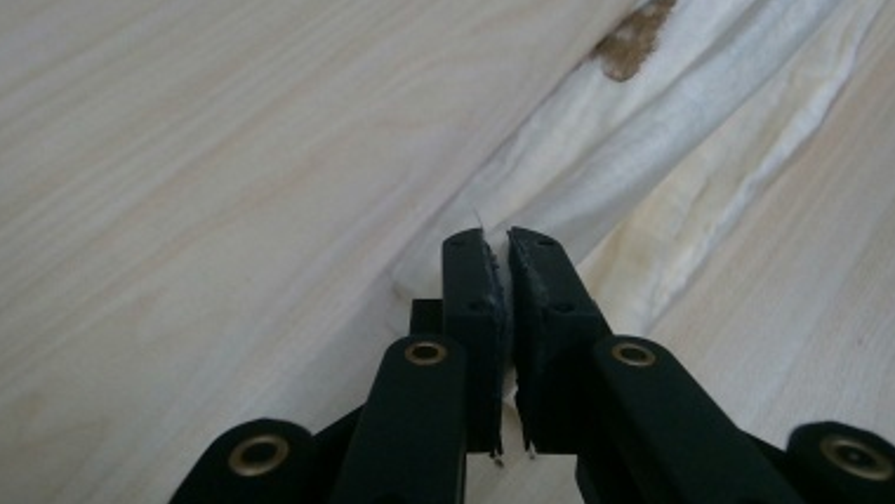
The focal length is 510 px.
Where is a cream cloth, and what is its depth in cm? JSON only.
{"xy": [637, 163], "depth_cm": 16.1}
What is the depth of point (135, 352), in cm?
15.0
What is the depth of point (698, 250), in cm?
15.7
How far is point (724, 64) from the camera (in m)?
0.174
